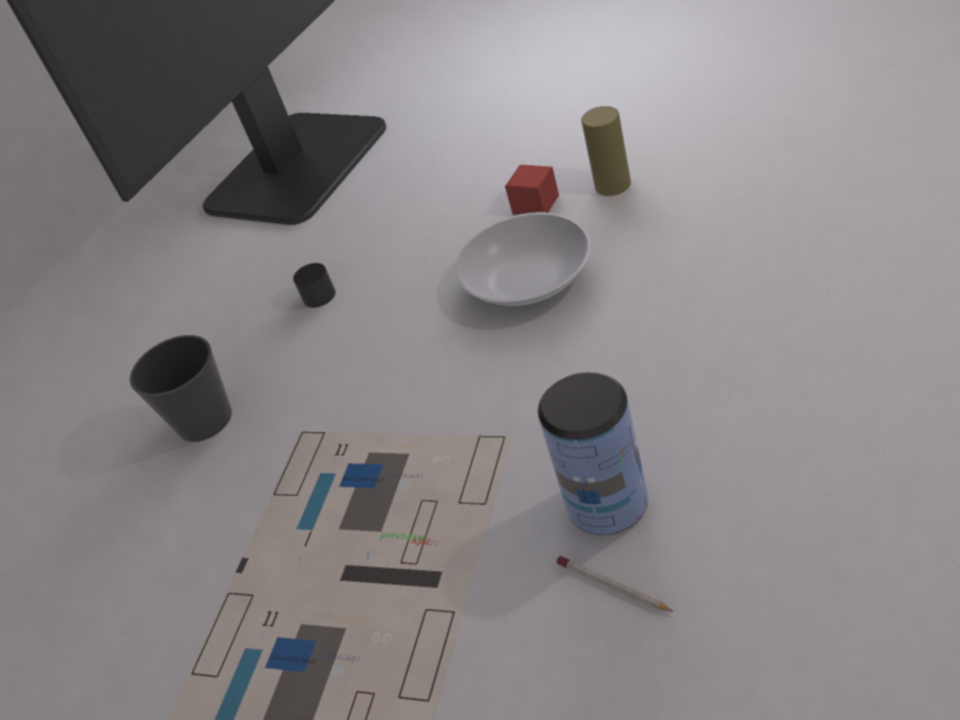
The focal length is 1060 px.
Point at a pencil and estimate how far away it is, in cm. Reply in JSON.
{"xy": [612, 584], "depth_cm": 78.4}
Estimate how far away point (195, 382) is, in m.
0.964
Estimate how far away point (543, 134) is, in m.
1.261
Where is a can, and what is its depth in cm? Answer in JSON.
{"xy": [594, 452], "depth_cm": 75.3}
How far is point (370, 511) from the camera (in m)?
0.901
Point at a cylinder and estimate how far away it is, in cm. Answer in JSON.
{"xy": [606, 150], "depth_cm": 110.0}
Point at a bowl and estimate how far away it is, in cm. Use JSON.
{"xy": [523, 258], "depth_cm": 109.3}
